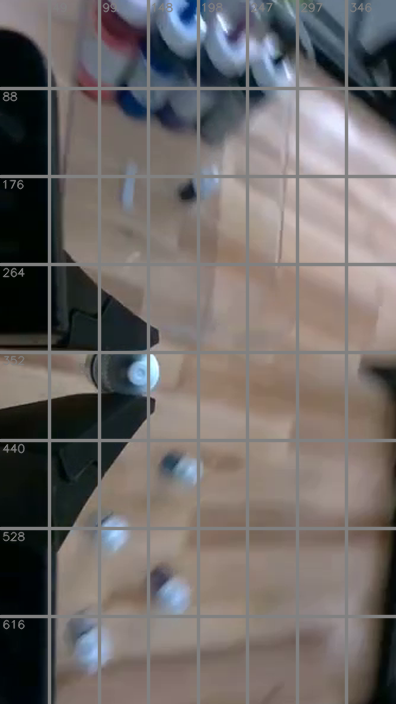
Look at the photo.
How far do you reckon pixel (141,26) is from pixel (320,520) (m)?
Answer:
0.476 m
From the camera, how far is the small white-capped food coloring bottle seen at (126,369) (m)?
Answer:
0.096 m
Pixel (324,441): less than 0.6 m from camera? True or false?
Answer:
true
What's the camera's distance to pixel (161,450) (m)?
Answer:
0.341 m
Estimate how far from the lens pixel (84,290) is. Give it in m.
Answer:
0.067 m
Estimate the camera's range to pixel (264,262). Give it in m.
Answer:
0.401 m
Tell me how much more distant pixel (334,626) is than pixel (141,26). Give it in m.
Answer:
0.195 m
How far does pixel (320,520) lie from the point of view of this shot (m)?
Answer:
0.432 m
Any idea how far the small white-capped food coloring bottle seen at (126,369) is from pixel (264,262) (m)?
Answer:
0.333 m
